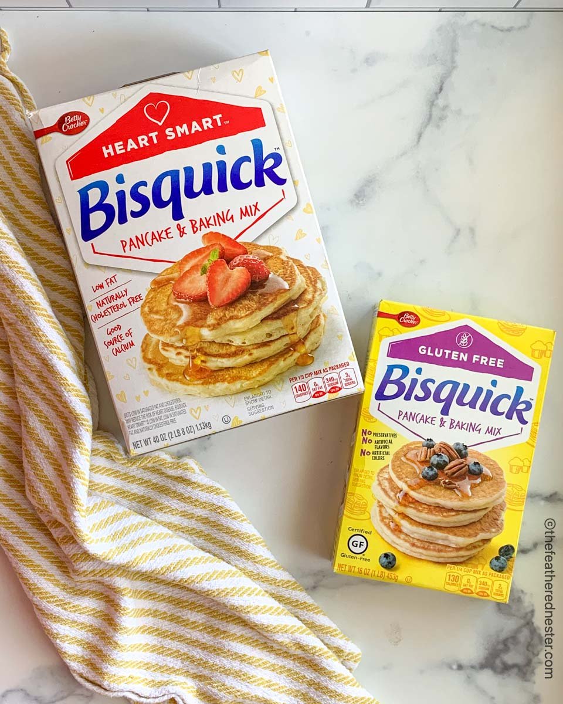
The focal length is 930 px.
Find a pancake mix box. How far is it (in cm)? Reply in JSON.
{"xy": [196, 251], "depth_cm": 61.8}
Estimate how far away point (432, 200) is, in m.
0.70
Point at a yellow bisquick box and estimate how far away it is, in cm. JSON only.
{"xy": [443, 450], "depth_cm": 64.4}
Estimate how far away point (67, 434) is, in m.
0.65
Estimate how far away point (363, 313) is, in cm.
69.3
